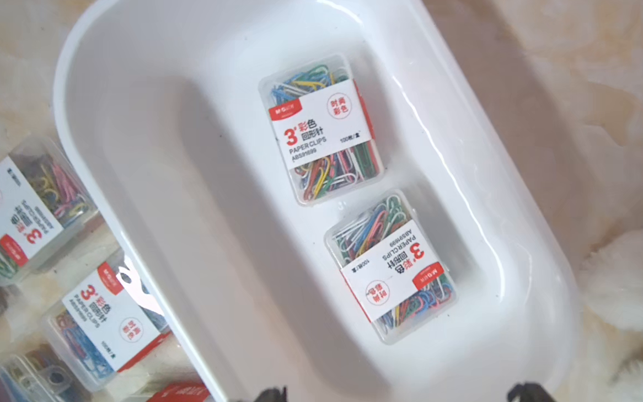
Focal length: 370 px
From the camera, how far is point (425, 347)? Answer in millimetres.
223 mm.
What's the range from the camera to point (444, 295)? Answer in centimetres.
20.1 cm.
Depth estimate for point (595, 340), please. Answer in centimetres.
20.2 cm.
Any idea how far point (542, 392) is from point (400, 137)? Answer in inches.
6.4 in.
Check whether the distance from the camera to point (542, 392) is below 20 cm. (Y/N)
Y.
